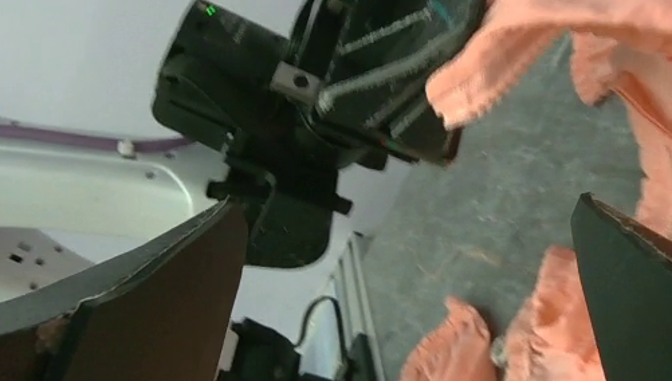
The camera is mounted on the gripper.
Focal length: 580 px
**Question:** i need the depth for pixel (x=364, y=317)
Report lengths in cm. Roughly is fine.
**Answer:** roughly 66 cm

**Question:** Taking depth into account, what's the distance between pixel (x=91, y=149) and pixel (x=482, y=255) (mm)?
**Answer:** roughly 281 mm

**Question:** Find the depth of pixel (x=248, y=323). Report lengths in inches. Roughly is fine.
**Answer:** roughly 20 in

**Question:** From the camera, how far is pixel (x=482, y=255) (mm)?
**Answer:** roughly 448 mm

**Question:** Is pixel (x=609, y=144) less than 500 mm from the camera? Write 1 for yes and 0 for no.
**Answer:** 1

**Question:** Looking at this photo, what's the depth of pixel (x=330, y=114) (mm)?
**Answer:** roughly 219 mm

